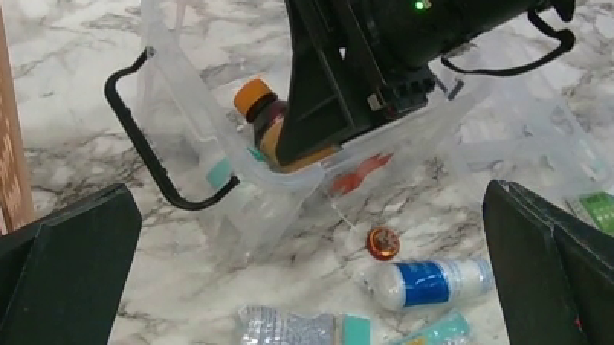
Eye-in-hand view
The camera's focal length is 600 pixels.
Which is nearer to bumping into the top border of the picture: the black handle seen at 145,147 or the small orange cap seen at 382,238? The black handle.
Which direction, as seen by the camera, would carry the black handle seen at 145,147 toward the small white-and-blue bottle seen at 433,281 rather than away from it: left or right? Right.
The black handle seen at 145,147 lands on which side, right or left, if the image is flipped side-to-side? Right.
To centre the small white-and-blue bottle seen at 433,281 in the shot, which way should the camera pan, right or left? Right.
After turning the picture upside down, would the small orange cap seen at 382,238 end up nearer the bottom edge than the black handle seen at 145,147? No.
